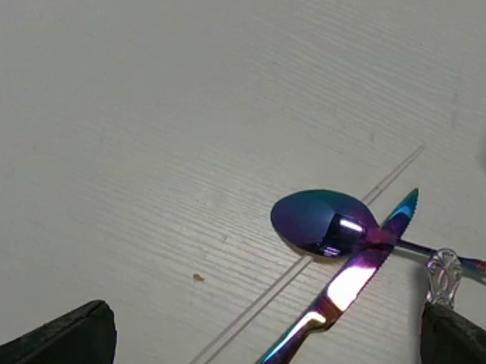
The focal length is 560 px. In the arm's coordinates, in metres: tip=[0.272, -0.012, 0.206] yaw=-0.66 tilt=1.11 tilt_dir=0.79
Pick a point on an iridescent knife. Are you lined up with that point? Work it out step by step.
Iridescent knife: pixel (359, 269)
Going straight down, the gripper lands at: (205, 346)
Offset right in the image ≈ 0.098 m
Offset up in the image ≈ 0.050 m
Image right, in the arm's axes = (cos(yaw), sin(yaw)) = (cos(-0.66), sin(-0.66)) = (0.790, -0.613)
Image up, in the arm's axes = (-sin(yaw), cos(yaw)) = (0.613, 0.790)
Move = offset right × image right + offset up × image up = 0.098 × (0.790, -0.613) + 0.050 × (0.613, 0.790) = (0.108, -0.021) m
Target = tip + move = (0.272, -0.012) + (0.108, -0.021) = (0.380, -0.033) m
Distance to move = √(0.108² + (-0.021)²) = 0.110 m
Lined up (within 0.02 m)? 0.110 ≥ 0.02, so no
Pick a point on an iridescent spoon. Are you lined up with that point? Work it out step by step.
Iridescent spoon: pixel (326, 222)
Going straight down, the gripper lands at: (205, 346)
Offset right in the image ≈ 0.073 m
Offset up in the image ≈ 0.078 m
Image right, in the arm's axes = (cos(yaw), sin(yaw)) = (cos(-0.66), sin(-0.66)) = (0.790, -0.613)
Image up, in the arm's axes = (-sin(yaw), cos(yaw)) = (0.613, 0.790)
Move = offset right × image right + offset up × image up = 0.073 × (0.790, -0.613) + 0.078 × (0.613, 0.790) = (0.105, 0.017) m
Target = tip + move = (0.272, -0.012) + (0.105, 0.017) = (0.377, 0.005) m
Distance to move = √(0.105² + 0.017²) = 0.106 m
Lined up (within 0.02 m)? 0.106 ≥ 0.02, so no
